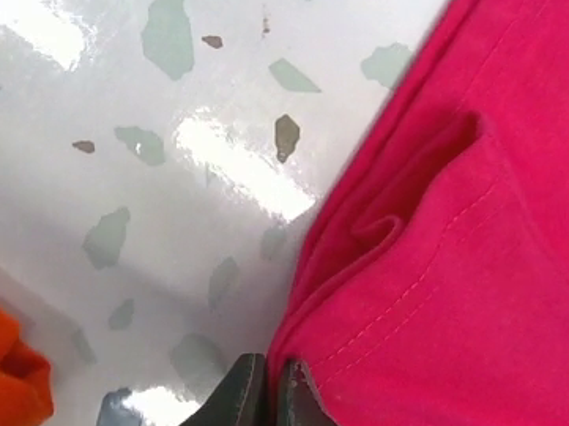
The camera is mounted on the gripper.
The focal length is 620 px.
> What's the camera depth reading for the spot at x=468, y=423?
Approximately 18.3 cm
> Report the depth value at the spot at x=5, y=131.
Approximately 15.1 cm
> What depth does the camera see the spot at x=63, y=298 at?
Approximately 15.9 cm
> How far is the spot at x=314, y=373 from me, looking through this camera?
Approximately 17.0 cm
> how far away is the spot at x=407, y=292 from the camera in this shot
Approximately 17.6 cm
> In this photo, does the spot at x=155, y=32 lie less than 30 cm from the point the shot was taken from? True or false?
True
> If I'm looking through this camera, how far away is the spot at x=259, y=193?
Approximately 17.1 cm
